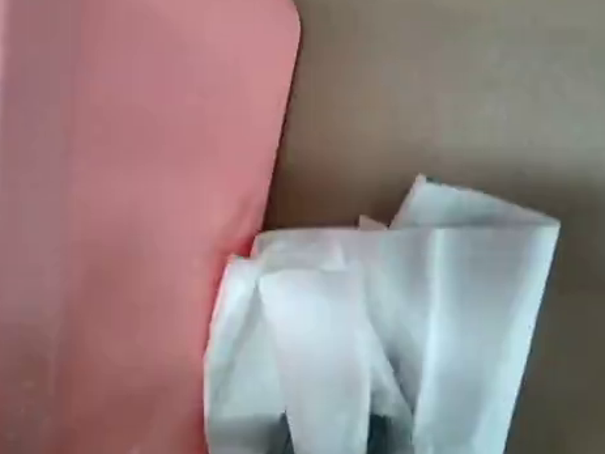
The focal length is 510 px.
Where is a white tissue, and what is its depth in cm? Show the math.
Location: (403, 322)
Edge pixels: (210, 344), (510, 419)
Apparent span = sqrt((510 - 210)^2 + (419 - 344)^2) = 309 px
Actual span: about 9.2 cm
Distance = focal length * actual span / apparent span = 510 * 9.2 / 309 = 15.2 cm
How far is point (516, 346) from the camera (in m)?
0.146
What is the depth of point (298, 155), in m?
0.161
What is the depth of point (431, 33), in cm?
14.2
